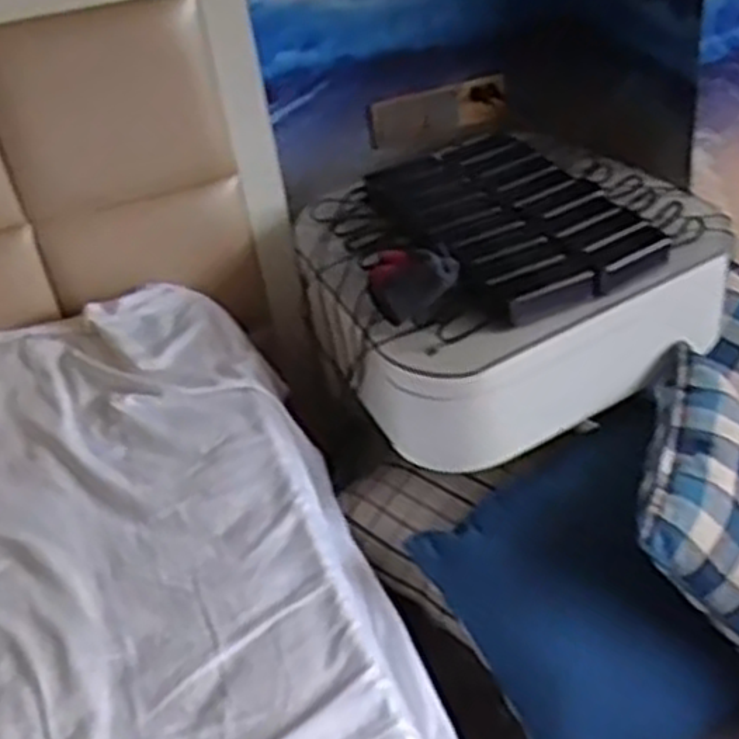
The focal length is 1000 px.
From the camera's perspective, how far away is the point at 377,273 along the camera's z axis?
137.1cm

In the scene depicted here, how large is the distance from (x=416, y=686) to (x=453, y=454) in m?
0.307

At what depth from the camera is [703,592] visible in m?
1.224

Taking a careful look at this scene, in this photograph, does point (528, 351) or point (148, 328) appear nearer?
point (528, 351)

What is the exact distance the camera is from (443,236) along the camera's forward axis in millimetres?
1432

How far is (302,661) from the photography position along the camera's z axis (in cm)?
102.9

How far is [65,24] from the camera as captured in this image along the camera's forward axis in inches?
53.08

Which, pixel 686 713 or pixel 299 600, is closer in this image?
pixel 299 600

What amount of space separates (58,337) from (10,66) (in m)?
0.372

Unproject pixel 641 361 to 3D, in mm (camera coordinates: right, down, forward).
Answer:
(412, -12, 1484)

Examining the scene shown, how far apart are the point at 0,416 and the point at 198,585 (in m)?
0.420

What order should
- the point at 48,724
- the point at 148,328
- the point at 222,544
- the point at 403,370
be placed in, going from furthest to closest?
the point at 148,328 > the point at 403,370 > the point at 222,544 > the point at 48,724

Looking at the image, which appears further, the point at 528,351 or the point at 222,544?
the point at 528,351

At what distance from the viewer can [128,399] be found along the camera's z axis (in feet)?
4.447

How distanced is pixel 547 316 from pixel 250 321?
545mm

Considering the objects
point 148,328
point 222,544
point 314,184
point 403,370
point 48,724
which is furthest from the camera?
point 314,184

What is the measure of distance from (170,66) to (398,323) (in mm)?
489

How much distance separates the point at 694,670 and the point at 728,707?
6.6 centimetres

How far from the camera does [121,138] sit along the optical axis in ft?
4.769

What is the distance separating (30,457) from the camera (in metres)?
1.288

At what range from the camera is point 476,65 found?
1738 millimetres

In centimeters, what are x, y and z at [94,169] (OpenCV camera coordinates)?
(-39.0, -28.8, 146.7)

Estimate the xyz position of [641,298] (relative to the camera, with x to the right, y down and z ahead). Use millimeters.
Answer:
(386, -101, 1388)
